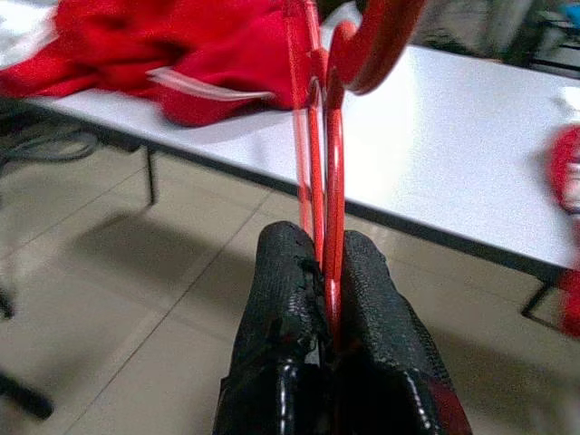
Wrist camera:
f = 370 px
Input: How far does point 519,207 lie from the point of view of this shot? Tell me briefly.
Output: In camera coordinates, point 519,207 has a depth of 337 mm.
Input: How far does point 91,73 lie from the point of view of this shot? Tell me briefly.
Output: In camera coordinates, point 91,73 has a depth of 406 mm.
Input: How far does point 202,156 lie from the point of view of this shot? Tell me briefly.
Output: In camera coordinates, point 202,156 has a depth of 340 mm.
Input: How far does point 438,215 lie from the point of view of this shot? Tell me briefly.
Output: In camera coordinates, point 438,215 has a depth of 306 mm.
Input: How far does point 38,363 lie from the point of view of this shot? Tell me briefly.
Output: In camera coordinates, point 38,363 has a depth of 841 mm.
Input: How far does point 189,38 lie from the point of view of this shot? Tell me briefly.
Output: In camera coordinates, point 189,38 has a depth of 398 mm.
